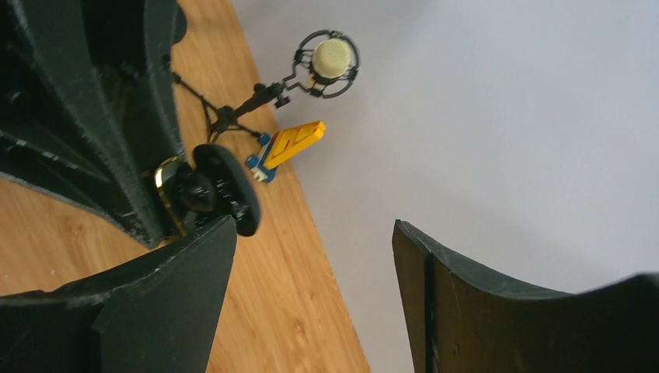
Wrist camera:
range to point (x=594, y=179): 46.3 centimeters
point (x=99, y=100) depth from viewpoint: 12.9 centimeters
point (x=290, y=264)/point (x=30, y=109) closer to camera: point (x=30, y=109)
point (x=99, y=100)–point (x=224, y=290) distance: 8.9 centimeters
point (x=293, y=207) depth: 73.2 centimeters
